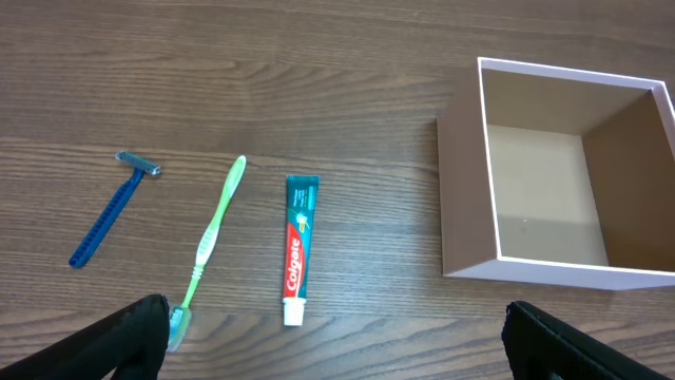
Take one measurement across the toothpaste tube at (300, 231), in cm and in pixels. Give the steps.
Physical span ≈ 14.4 cm
Edges: (297, 326), (303, 176)
Apparent span = √((303 − 297)² + (326 − 176)²) = 150 px
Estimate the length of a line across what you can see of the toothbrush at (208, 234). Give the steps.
Physical span ≈ 18.4 cm
Edges: (167, 350), (236, 160)
Apparent span = √((236 − 167)² + (350 − 160)²) = 202 px
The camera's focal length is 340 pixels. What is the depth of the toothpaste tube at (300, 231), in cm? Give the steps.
Distance from the camera = focal length × physical span ÷ apparent span = 340 × 14.4 ÷ 150 = 32.6 cm
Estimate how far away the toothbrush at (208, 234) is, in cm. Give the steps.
Distance from the camera = focal length × physical span ÷ apparent span = 340 × 18.4 ÷ 202 = 31.0 cm
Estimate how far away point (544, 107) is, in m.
0.368
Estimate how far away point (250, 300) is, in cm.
31.2
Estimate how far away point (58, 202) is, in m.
0.327
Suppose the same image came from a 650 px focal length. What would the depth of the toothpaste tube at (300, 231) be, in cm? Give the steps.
Distance from the camera = focal length × physical span ÷ apparent span = 650 × 14.4 ÷ 150 = 62.4 cm
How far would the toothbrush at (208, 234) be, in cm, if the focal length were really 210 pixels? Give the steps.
Distance from the camera = focal length × physical span ÷ apparent span = 210 × 18.4 ÷ 202 = 19.1 cm
